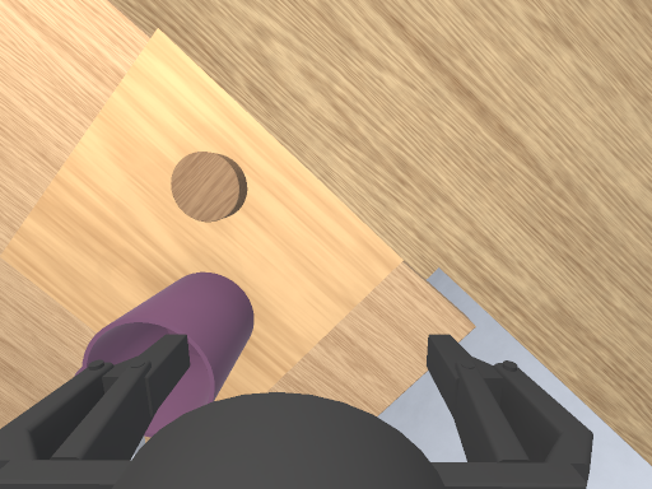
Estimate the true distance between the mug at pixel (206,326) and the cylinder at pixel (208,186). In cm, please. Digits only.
10.8
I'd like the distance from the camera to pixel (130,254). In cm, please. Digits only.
28.8
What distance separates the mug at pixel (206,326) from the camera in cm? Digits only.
21.6
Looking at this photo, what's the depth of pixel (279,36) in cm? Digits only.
102.1
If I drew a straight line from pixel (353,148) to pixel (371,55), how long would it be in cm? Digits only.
29.4
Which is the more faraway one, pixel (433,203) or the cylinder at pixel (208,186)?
pixel (433,203)
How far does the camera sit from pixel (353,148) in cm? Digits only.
108.4
